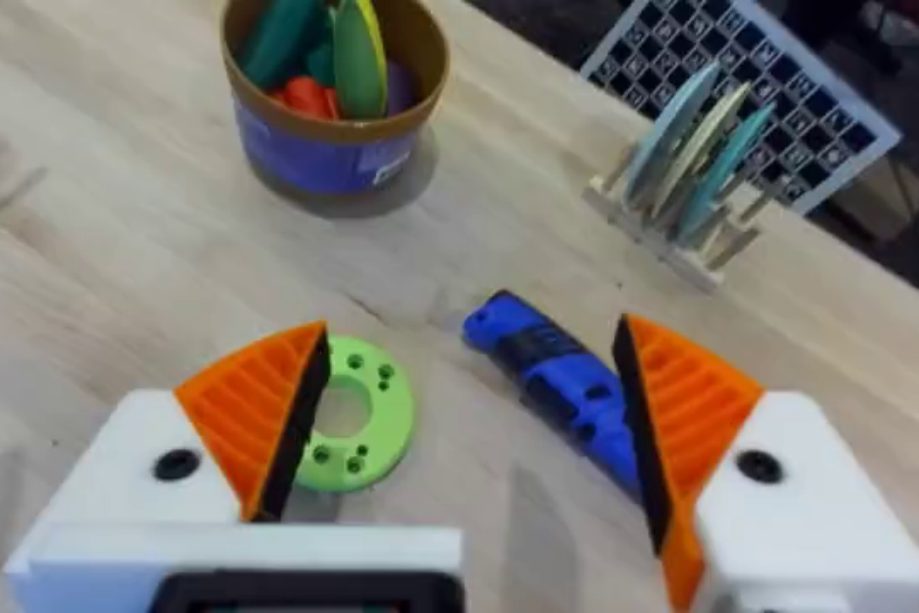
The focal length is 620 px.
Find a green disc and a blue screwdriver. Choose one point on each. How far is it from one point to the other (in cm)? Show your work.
Green disc: pixel (346, 411), depth ≈ 36.8 cm
Blue screwdriver: pixel (555, 382), depth ≈ 37.9 cm
Gap in the image plane ≈ 12.6 cm
Depth gap = 37.9 − 36.8 = 1.1 cm
Straight-line distance = √(gap in the image plane² + depth gap²) = √(12.6² + 1.1²) = 12.6 cm
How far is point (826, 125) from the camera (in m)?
1.28
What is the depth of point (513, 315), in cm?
39.1
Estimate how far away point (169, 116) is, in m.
0.44
